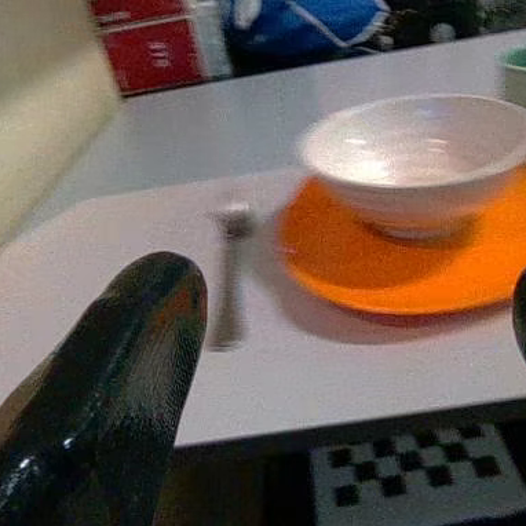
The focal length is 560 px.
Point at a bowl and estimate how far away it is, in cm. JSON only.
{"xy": [417, 163], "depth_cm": 40.7}
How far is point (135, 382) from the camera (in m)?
0.068
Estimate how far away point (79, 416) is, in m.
0.058
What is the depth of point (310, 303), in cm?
33.9
